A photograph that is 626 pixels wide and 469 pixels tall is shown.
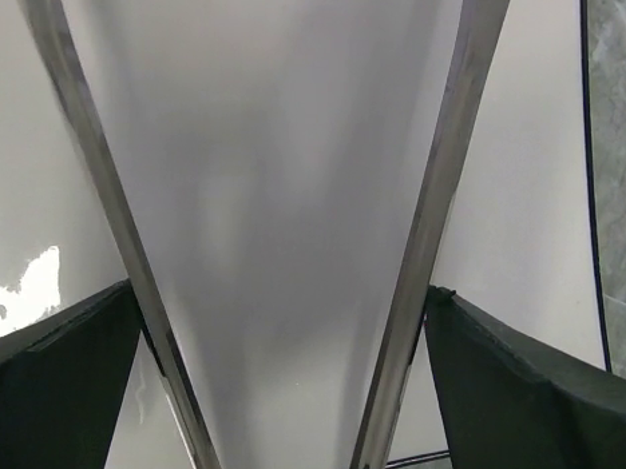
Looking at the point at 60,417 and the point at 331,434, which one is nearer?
the point at 60,417

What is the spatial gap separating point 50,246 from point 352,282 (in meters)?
0.086

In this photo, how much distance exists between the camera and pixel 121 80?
0.138 m

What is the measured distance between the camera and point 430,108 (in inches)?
6.05

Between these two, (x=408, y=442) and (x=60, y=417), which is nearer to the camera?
(x=60, y=417)

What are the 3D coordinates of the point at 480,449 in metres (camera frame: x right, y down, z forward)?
(0.033, 0.043, 0.104)

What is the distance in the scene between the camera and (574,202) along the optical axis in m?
0.164

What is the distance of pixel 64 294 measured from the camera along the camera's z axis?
145 millimetres

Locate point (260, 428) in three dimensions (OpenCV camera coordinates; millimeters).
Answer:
(-16, 59, 160)

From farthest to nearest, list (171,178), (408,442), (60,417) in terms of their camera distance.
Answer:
(408,442), (171,178), (60,417)

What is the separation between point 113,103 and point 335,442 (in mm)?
120

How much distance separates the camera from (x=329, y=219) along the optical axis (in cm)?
15.5

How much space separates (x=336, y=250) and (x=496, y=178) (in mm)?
54

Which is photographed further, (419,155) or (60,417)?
(419,155)

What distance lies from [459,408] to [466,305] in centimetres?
2.4

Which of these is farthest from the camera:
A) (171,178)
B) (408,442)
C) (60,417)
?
(408,442)

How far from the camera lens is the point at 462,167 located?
15.8 centimetres

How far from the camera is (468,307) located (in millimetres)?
124

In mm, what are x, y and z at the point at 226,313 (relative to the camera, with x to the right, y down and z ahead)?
(-25, 23, 154)

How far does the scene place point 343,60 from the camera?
0.484 ft

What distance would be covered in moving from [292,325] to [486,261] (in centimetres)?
6.3

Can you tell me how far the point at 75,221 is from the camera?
0.467ft

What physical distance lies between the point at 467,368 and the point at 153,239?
0.090 metres
